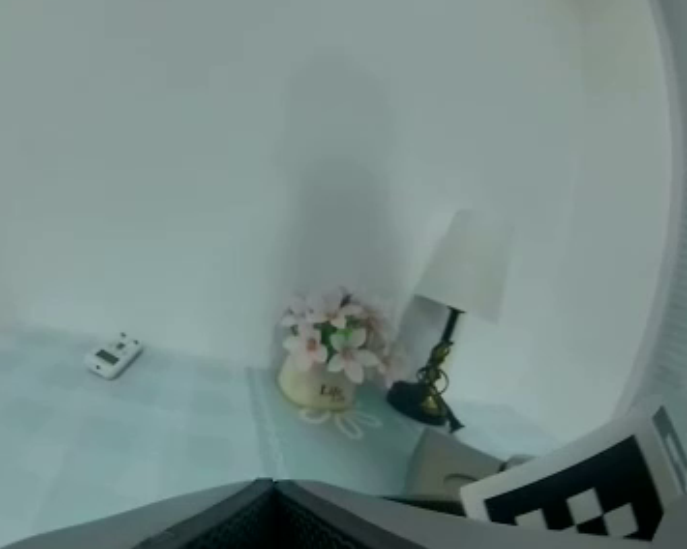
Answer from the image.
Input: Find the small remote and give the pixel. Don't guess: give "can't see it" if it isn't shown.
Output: (115, 358)
